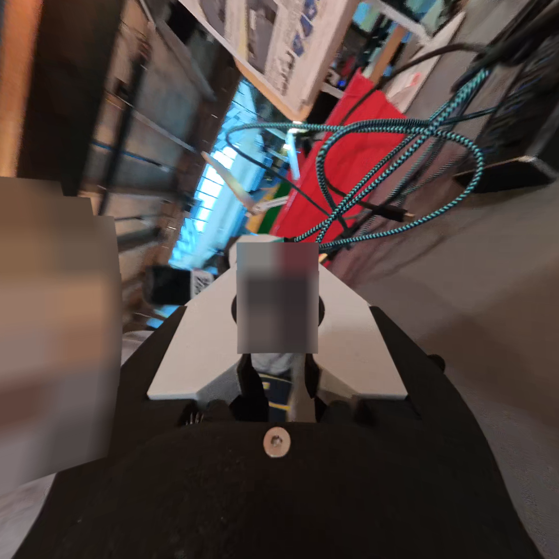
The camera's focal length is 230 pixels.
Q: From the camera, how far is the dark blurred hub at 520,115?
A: Around 13 centimetres.
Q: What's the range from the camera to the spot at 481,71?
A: Around 14 centimetres.
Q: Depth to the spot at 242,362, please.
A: Approximately 7 centimetres.
